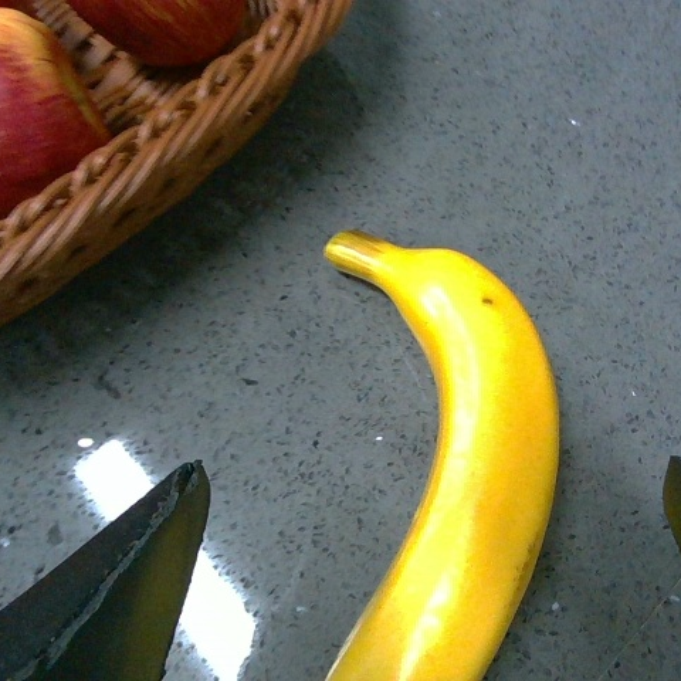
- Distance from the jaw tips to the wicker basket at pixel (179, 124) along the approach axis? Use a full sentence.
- Projected onto the approach axis, the distance from the fingertips to the wicker basket at pixel (179, 124) comes to 109 mm.
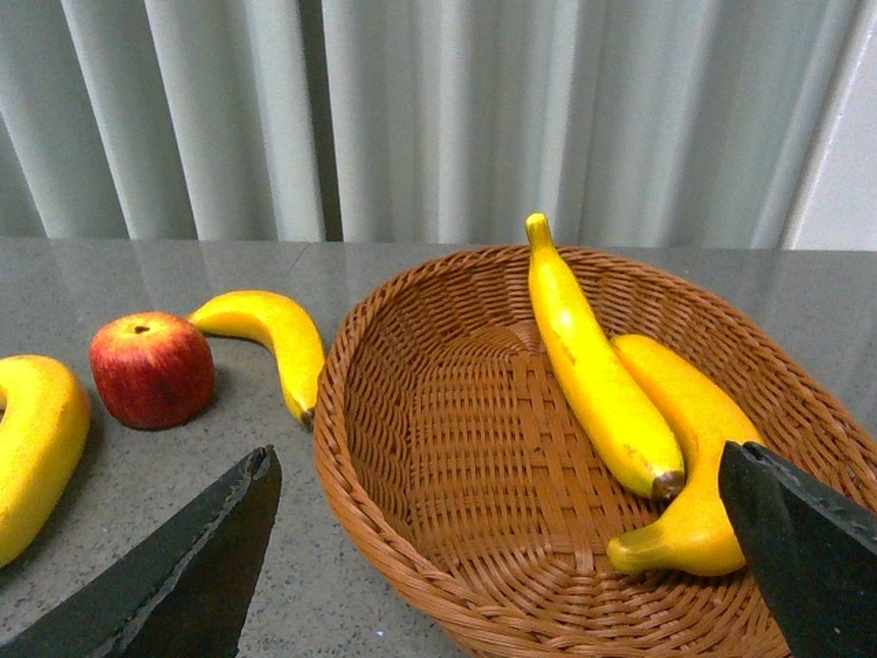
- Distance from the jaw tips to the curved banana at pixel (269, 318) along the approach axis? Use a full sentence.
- Projected onto the approach axis, the distance from the fingertips to the curved banana at pixel (269, 318) comes to 282 mm.
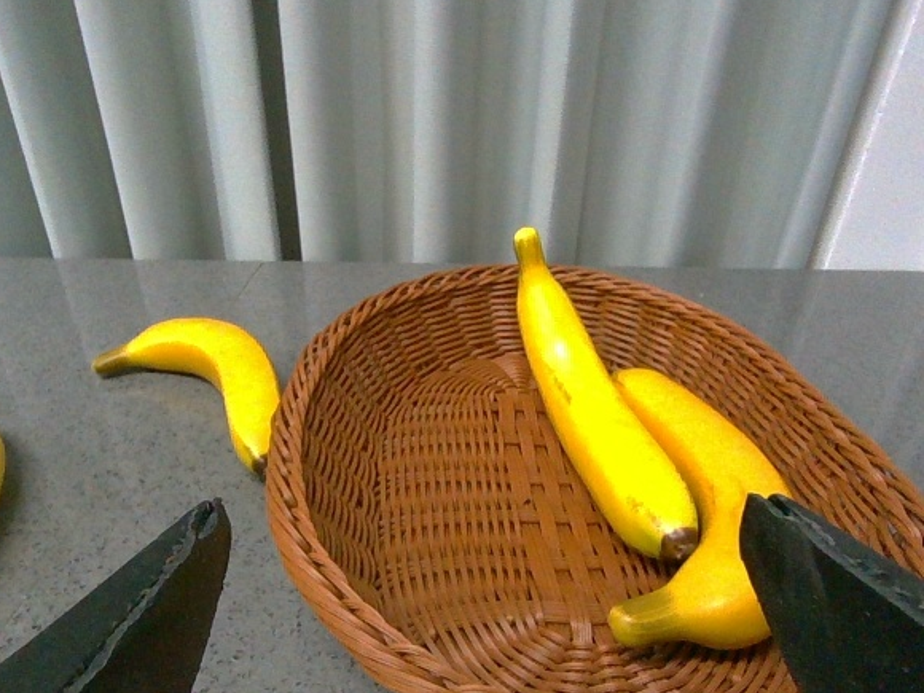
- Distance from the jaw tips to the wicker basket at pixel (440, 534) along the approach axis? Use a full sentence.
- Projected onto the approach axis, the distance from the fingertips to the wicker basket at pixel (440, 534) comes to 144 mm.
